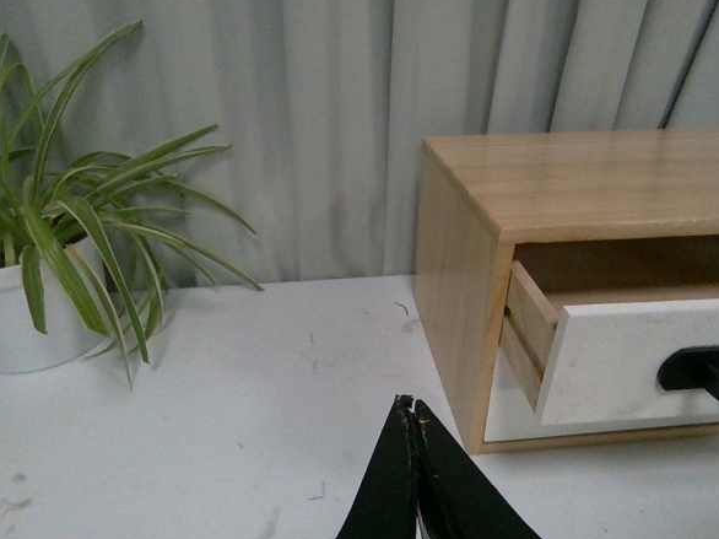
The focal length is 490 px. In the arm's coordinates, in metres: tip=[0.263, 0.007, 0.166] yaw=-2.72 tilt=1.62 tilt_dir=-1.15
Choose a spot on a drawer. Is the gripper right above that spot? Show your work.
Drawer: at (622, 364)
Going straight down, the gripper lands: below the image
Gap right in the image ≈ 0.141 m
Gap up in the image ≈ 0.136 m
Image right, in the arm's axes = (cos(yaw), sin(yaw)) = (cos(-2.72), sin(-2.72)) = (-0.912, -0.409)
Image up, in the arm's axes = (-sin(yaw), cos(yaw)) = (0.409, -0.912)
Move = gap right × image right + gap up × image up = 0.141 × (-0.912, -0.409) + 0.136 × (0.409, -0.912) = (-0.073, -0.182) m
Goal = tip + move = (0.263, 0.007) + (-0.073, -0.182) = (0.190, -0.175) m
Length of the move = √((-0.073)² + (-0.182)²) = 0.196 m
Lined up (within 0.02 m)? 0.196 ≥ 0.02, so no
